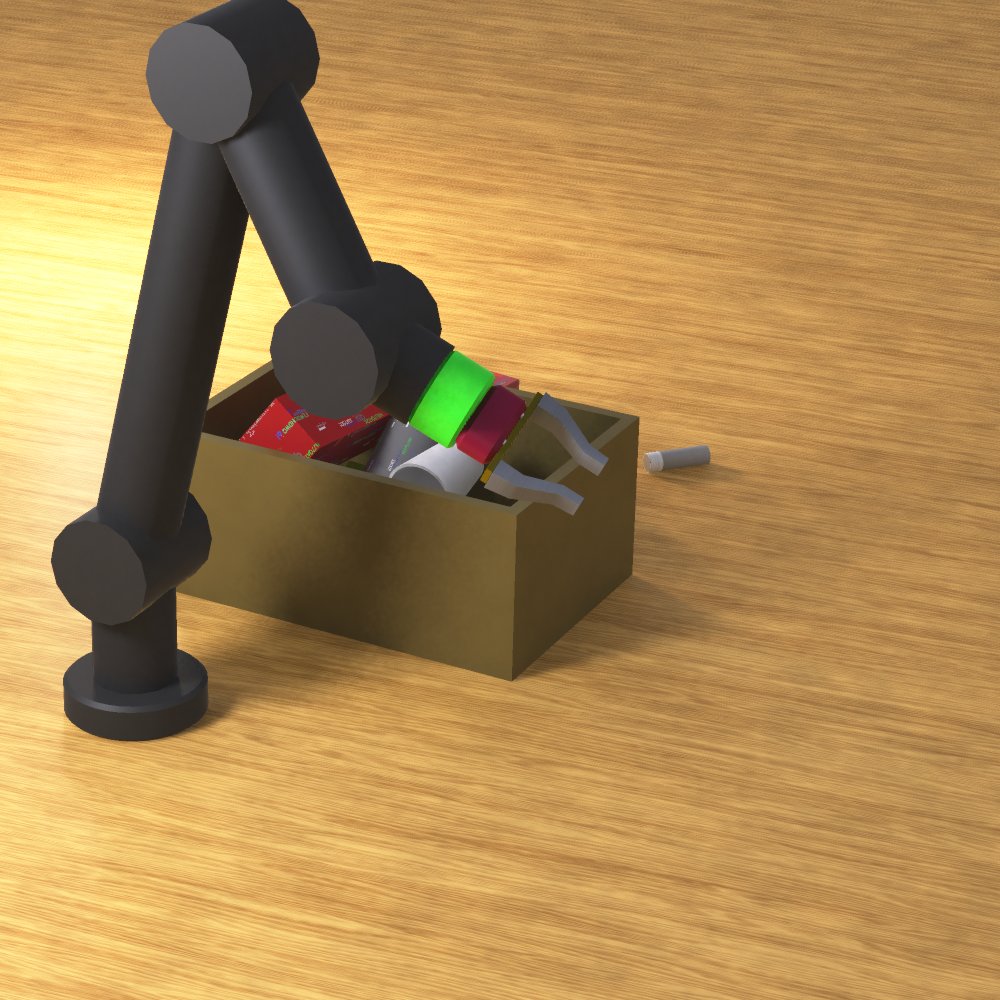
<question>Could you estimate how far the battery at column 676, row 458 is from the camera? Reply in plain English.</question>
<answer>The battery at column 676, row 458 sits 3.34 meters from the camera.</answer>
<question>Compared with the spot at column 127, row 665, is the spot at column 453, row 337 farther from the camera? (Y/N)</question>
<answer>Y.</answer>
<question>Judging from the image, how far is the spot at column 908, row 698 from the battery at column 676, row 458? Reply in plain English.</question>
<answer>The battery at column 676, row 458 lies at a distance from the spot at column 908, row 698 of about 0.53 meters.</answer>
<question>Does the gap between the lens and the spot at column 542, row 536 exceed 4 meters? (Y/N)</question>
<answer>N.</answer>
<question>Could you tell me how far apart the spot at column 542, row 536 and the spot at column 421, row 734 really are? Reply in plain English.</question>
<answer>The straight-line distance between the spot at column 542, row 536 and the spot at column 421, row 734 is 0.22 meters.</answer>
